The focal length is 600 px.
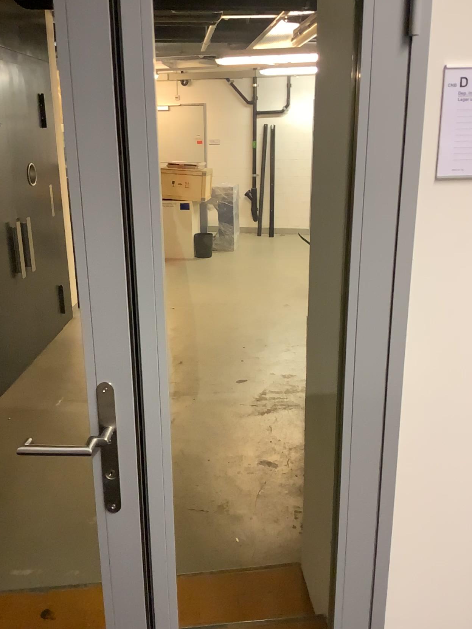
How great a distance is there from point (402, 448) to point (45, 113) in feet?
8.41

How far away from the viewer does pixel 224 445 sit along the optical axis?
150 inches

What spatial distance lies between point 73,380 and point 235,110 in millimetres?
1838

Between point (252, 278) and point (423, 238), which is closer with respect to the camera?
point (423, 238)

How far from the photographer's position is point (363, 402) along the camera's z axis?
53.8 inches

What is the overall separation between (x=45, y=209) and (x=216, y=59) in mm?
1232

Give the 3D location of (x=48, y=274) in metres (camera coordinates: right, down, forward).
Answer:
(-1.08, -0.23, 3.46)

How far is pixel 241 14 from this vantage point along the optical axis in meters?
3.09

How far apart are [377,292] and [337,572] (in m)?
0.74

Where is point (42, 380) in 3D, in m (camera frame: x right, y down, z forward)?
(-1.16, 0.40, 3.62)

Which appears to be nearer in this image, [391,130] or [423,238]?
[391,130]

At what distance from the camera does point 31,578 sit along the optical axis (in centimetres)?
262

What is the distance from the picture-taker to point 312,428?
6.96 feet

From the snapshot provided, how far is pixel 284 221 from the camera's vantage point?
3471mm

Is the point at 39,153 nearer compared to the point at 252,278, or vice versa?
the point at 39,153

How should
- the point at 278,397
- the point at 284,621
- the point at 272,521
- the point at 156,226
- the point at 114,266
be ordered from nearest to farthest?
the point at 114,266
the point at 156,226
the point at 284,621
the point at 272,521
the point at 278,397

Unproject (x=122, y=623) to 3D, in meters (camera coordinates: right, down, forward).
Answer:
(-0.25, 0.69, 1.35)

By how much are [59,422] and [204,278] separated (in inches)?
58.1

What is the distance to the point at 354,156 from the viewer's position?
1.19 meters

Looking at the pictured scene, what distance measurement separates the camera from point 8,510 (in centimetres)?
314

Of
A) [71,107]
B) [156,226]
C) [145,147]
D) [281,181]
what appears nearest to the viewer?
[71,107]

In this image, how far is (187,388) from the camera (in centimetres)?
455

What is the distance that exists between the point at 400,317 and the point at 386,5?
622 millimetres
